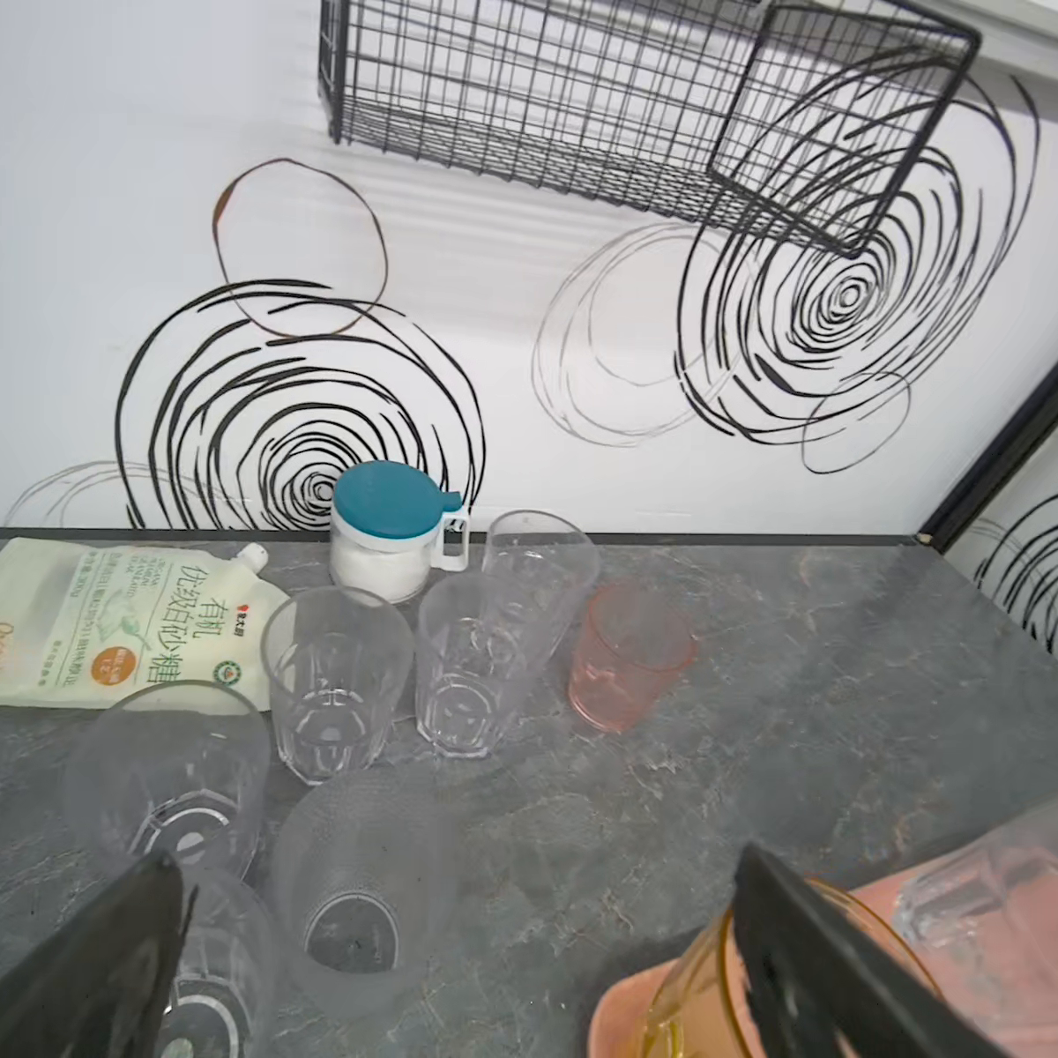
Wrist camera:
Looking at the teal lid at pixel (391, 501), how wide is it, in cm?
8 cm.
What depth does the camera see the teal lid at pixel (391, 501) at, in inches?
18 in.
